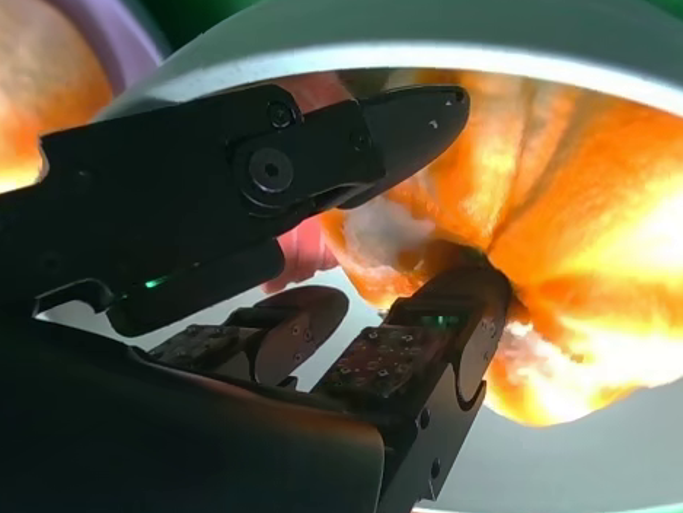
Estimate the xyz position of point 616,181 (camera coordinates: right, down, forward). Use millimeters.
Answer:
(54, -15, 107)

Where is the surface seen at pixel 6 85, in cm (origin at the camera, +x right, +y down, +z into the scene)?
(-9.0, -4.6, 16.5)

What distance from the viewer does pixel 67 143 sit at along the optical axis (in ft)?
0.23

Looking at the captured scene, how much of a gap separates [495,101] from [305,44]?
4.7cm

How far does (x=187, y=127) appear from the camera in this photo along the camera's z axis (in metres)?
0.08

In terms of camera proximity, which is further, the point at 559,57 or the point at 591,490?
the point at 591,490

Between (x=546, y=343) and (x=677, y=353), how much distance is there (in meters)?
0.03

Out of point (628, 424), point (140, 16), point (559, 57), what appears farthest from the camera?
point (628, 424)

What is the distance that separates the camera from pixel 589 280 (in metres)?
0.12

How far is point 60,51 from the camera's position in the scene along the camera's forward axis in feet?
0.57

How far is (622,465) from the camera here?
0.18m

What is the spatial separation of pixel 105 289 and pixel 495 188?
79 mm

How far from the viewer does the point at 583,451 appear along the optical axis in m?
0.19

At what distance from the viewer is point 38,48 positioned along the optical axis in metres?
0.17

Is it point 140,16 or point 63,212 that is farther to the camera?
point 140,16

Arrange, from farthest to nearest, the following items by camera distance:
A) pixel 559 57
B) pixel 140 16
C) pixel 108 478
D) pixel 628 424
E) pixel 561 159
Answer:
pixel 628 424 > pixel 140 16 > pixel 561 159 > pixel 559 57 > pixel 108 478

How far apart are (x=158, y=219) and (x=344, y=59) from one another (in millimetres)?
33

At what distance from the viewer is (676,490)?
15.9cm

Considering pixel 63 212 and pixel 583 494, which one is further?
pixel 583 494

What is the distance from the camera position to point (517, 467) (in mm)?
205

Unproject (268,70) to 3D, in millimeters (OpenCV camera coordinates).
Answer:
(-10, -26, 84)

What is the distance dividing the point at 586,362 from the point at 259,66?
0.09 meters
